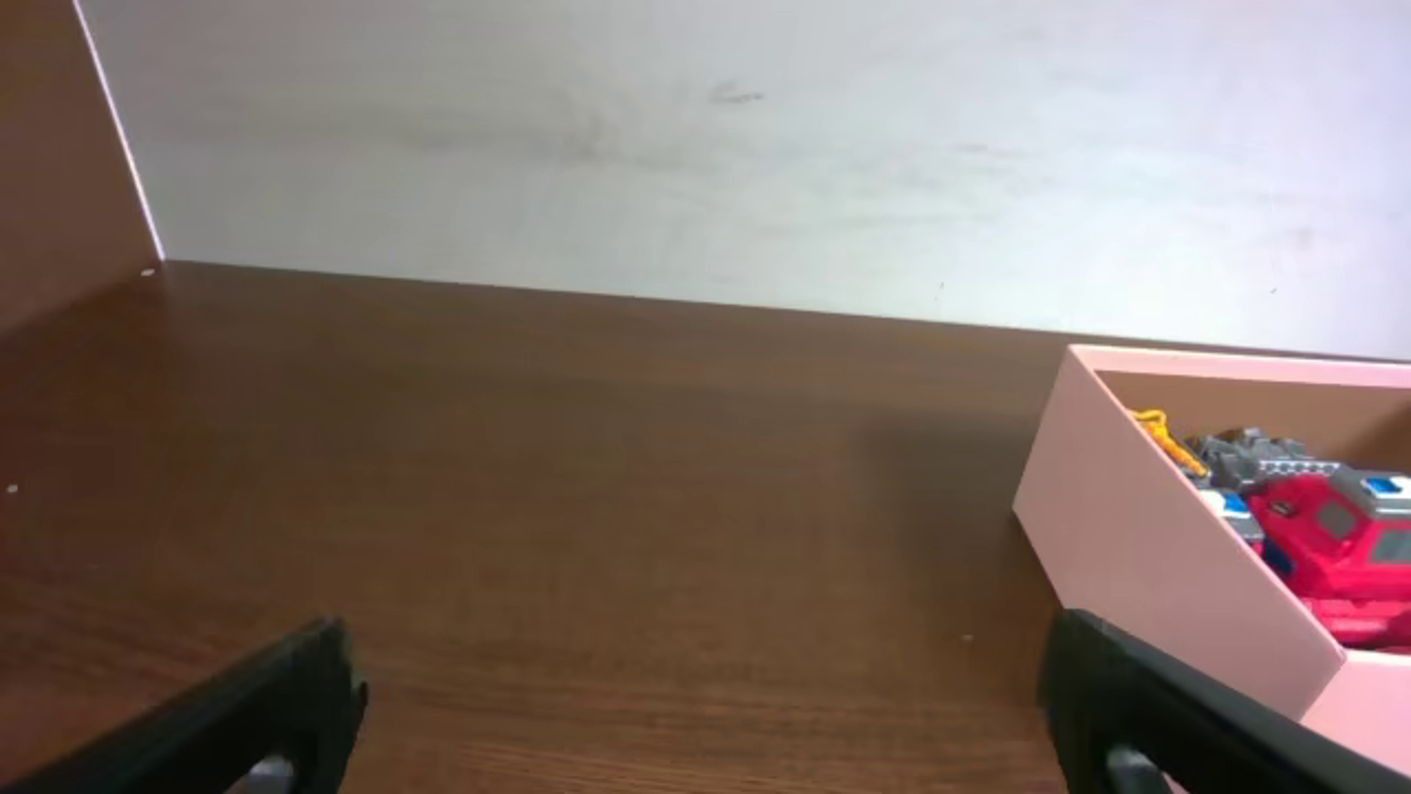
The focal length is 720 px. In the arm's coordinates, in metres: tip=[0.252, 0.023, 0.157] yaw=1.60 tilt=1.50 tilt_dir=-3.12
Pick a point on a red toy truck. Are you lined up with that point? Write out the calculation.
Red toy truck: pixel (1334, 519)
Going straight down, the gripper lands: below the picture
Error right in the picture: about 0.268 m
Error up in the picture: about 0.165 m
Picture right, in the arm's axes = (cos(yaw), sin(yaw)) = (cos(1.60), sin(1.60)) = (-0.029, 1.000)
Picture up, in the arm's axes = (-sin(yaw), cos(yaw)) = (-1.000, -0.029)
Move = error right * picture right + error up * picture up = 0.268 * (-0.029, 1.000) + 0.165 * (-1.000, -0.029) = (-0.173, 0.263) m
Target = tip + move = (0.252, 0.023) + (-0.173, 0.263) = (0.079, 0.286) m
Distance to move = sqrt((-0.173)^2 + 0.263^2) = 0.315 m
Lined up (within 0.02 m)? 0.315 >= 0.02, so no
